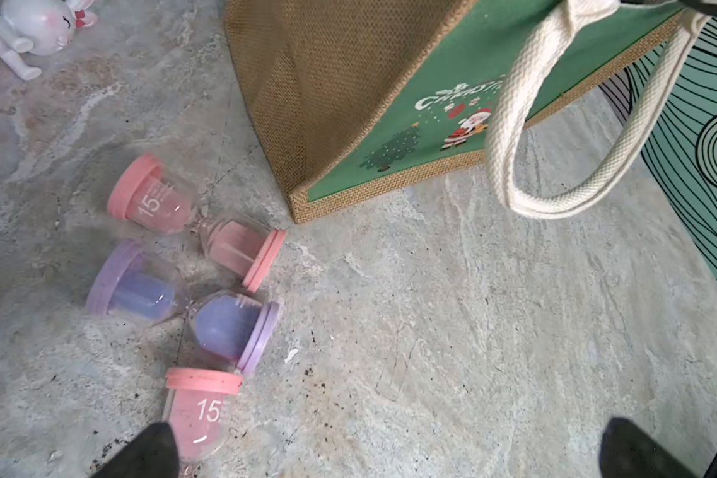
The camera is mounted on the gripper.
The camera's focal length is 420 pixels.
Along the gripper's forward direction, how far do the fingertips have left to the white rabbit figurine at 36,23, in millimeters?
224 millimeters.
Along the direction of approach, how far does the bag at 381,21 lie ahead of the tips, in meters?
0.151 meters.
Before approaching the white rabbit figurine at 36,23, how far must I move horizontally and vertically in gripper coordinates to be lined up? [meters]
Left 0.222 meters / up 0.057 meters.
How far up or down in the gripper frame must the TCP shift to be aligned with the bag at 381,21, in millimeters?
Up 66 millimeters.
